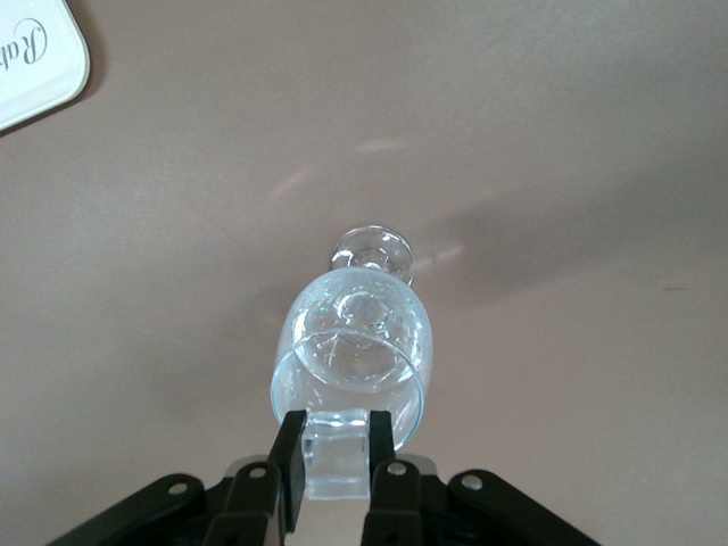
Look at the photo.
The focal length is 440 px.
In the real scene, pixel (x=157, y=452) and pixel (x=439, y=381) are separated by 295 millimetres, point to point.
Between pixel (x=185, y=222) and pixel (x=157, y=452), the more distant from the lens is pixel (x=157, y=452).
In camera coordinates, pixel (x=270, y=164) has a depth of 349 millimetres.
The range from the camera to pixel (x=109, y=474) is 459 millimetres.
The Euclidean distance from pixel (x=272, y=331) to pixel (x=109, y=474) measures 254 millimetres.
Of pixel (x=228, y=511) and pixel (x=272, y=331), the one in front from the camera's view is pixel (x=228, y=511).
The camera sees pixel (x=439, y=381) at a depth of 394 millimetres.
